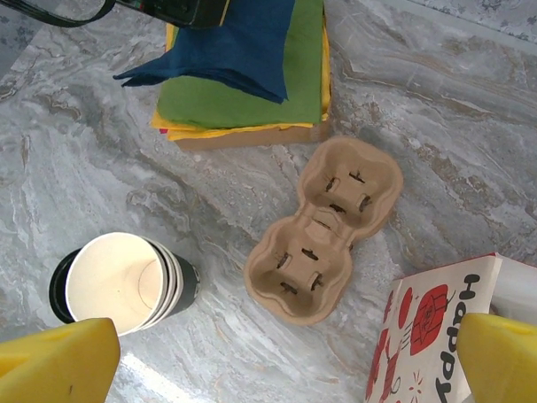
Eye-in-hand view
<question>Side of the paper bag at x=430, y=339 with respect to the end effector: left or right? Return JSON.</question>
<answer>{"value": "right"}</answer>
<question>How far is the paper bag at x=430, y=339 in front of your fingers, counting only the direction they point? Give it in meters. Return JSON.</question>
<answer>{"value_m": 0.082}</answer>
